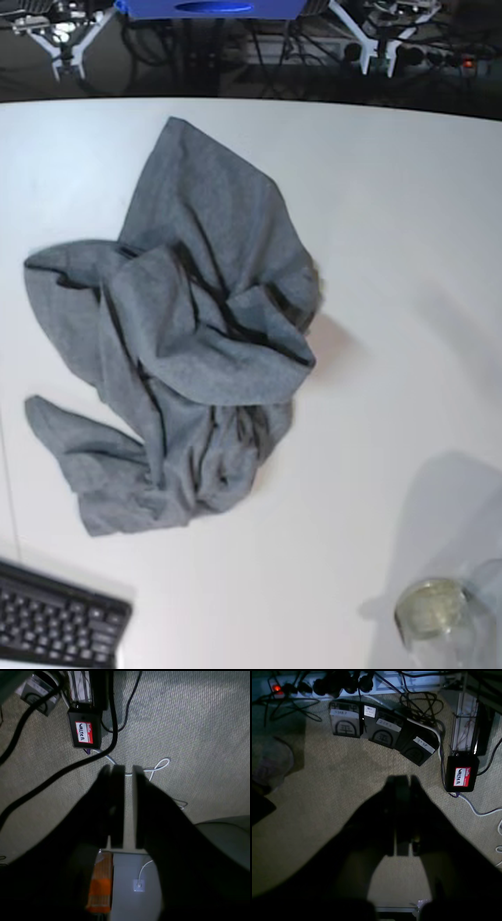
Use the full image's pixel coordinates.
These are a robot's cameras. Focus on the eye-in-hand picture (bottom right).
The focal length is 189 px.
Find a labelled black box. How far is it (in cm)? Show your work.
Location: (461, 775)
Edges: (460, 792), (464, 751)
Size in pixels = √((464 − 460)² + (792 − 751)²) = 41 px
True size ≈ 14.5 cm
Distance = focal length × true size / size in pixels = 189 × 14.5 / 41 = 66.8 cm
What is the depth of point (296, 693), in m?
0.49
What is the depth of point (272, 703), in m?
0.57
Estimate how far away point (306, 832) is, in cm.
94.6
